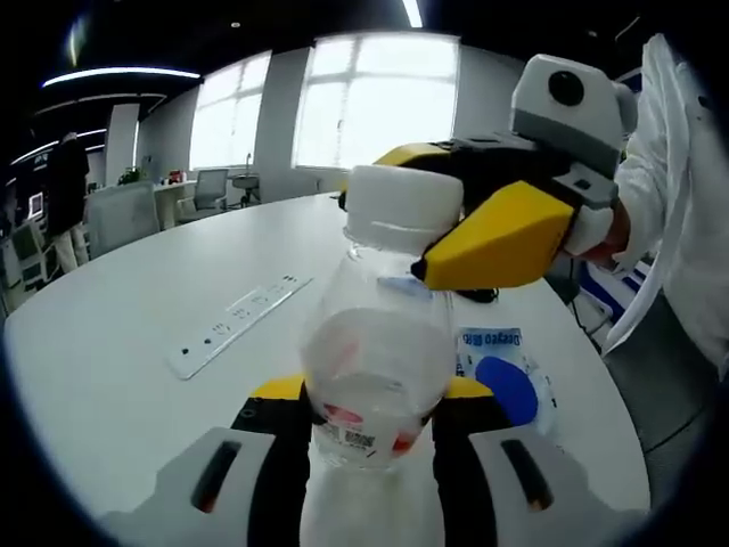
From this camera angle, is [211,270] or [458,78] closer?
[211,270]

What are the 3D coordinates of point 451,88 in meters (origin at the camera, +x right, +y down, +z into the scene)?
(0.796, -1.822, 1.787)

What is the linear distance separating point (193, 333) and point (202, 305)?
0.07 m

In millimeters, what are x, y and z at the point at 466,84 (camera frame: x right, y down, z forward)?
(924, -1816, 1684)

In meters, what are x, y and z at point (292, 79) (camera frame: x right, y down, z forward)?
(-0.980, -2.349, 2.122)

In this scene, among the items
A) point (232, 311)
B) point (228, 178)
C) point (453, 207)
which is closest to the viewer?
point (453, 207)

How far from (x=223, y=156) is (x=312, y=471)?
3953 millimetres

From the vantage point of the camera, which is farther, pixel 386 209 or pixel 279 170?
pixel 279 170

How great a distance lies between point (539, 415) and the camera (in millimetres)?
175

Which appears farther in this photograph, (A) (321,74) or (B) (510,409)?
(A) (321,74)

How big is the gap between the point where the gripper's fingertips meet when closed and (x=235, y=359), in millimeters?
183

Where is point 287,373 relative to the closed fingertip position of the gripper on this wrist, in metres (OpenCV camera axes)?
(-0.085, 0.056, 0.098)

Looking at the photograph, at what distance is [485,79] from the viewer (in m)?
1.59

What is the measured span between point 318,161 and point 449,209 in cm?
278.1

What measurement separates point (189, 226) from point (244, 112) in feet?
10.01

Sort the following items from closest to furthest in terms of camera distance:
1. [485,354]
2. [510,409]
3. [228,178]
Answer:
[510,409]
[485,354]
[228,178]

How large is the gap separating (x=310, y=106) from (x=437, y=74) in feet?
4.84

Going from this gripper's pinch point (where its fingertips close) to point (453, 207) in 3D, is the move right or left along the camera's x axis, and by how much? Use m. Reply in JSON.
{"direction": "right", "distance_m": 0.025}

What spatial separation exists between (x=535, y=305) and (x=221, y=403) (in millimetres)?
565

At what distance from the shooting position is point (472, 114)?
179.3 cm

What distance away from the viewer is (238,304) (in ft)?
1.03

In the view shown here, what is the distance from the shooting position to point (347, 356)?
71 mm

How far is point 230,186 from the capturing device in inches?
98.55

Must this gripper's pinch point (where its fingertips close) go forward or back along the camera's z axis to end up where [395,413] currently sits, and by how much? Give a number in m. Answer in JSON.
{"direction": "back", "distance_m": 0.052}

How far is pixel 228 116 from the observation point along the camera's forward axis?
2.58m

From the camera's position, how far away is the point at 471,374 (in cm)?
23.7

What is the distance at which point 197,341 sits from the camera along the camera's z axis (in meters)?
0.23
